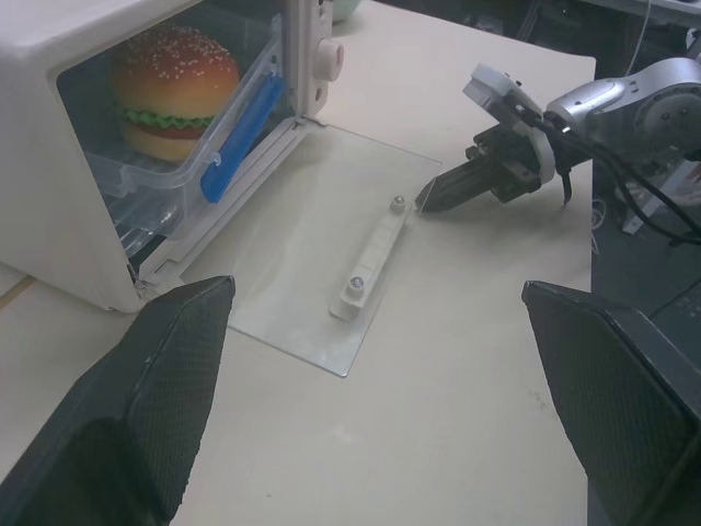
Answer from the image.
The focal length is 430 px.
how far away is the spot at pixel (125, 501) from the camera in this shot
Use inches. 2.4 inches
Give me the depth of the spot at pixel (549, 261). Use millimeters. 353 millimeters
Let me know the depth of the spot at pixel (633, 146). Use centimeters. 33.3 centimeters
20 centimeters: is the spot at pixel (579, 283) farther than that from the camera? yes
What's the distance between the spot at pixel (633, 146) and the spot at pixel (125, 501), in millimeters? 392 millimeters
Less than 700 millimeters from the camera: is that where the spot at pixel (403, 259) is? yes
